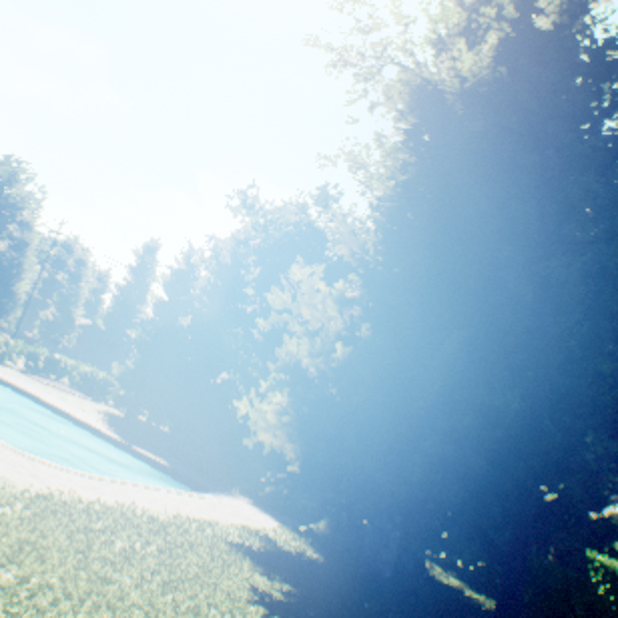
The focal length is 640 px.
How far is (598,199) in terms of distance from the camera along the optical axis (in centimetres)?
1743

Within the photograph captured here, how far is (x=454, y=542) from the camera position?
110 feet

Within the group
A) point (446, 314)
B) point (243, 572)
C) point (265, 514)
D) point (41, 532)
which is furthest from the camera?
point (265, 514)

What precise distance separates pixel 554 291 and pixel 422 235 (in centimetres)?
437

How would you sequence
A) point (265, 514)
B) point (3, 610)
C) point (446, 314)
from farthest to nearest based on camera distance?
point (265, 514) > point (446, 314) > point (3, 610)

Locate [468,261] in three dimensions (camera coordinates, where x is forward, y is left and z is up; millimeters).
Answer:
(20807, -4728, 1634)

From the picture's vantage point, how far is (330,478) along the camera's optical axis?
22072mm

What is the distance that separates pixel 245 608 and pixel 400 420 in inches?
324

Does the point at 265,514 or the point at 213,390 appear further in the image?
the point at 213,390

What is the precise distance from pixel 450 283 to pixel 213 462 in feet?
65.1

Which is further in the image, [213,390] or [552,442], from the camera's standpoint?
[213,390]

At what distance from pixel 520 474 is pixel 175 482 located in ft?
49.4

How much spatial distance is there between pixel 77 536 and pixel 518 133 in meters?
15.4

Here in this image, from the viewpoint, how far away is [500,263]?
20.5 meters

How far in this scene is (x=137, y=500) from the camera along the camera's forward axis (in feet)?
66.0

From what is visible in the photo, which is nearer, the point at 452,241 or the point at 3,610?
the point at 3,610

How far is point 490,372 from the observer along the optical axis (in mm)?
20736

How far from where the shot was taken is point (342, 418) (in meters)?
21.5

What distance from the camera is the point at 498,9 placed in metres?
23.5

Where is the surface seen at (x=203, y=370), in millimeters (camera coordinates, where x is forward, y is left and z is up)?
(40948, 6730, -3548)

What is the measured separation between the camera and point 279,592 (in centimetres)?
1649

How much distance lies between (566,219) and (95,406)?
3203 centimetres

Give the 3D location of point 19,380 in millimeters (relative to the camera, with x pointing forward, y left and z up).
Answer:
(39767, 18315, -4421)
